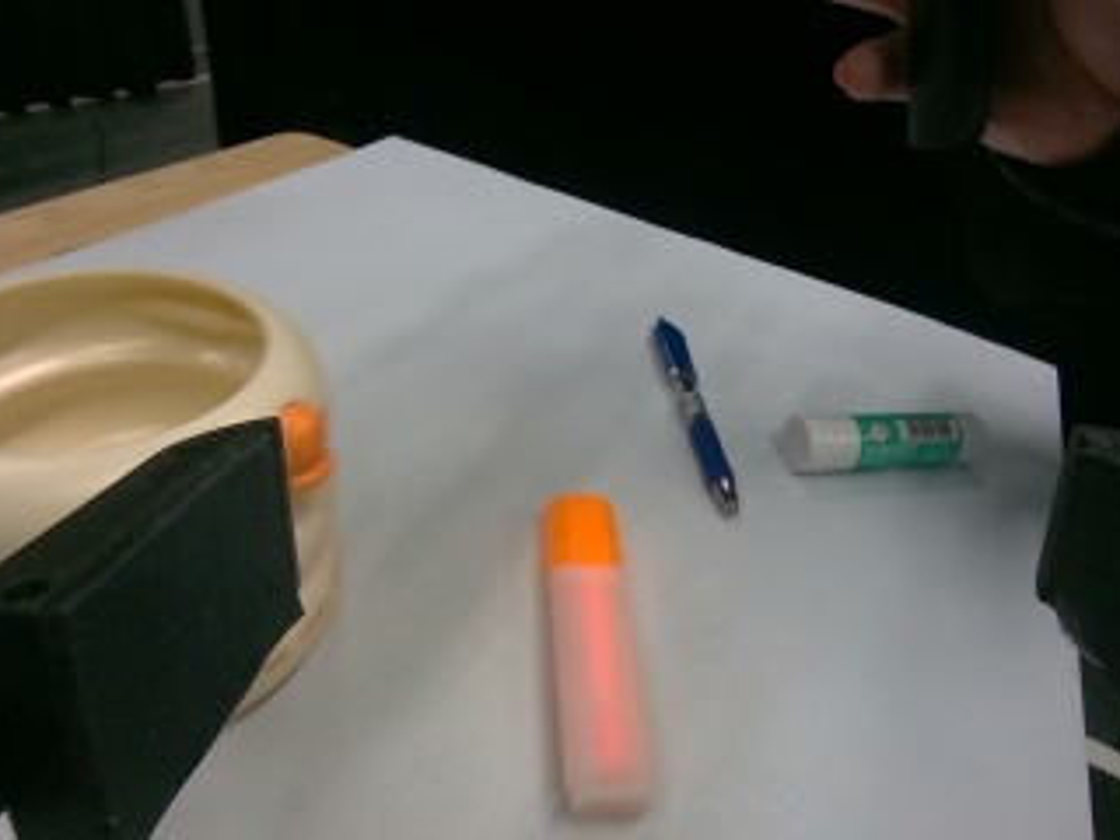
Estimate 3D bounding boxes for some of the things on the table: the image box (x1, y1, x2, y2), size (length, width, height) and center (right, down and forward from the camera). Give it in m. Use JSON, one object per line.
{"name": "orange highlighter", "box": [546, 494, 654, 819], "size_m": [0.106, 0.026, 0.018], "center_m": [0.010, 0.072, 0.245]}

